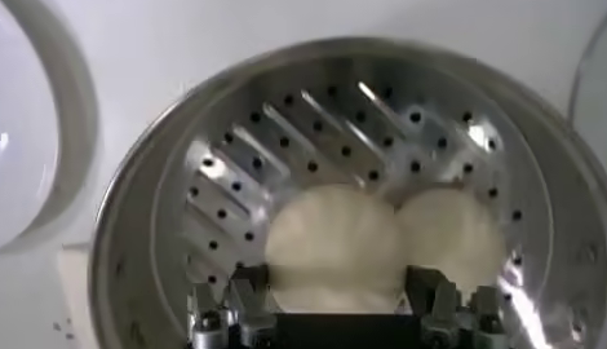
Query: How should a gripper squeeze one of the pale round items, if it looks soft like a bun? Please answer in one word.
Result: Gently
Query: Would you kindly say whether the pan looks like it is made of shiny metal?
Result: Yes, the pan looks like it is made of shiny metal.
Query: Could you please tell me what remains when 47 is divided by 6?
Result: A remainder of 5
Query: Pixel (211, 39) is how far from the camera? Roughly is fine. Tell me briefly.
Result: Close to 16 inches.
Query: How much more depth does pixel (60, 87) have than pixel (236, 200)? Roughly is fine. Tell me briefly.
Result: Estimated 5 inches.
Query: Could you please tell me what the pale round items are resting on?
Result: They are resting on the perforated floor of a round metal pan.
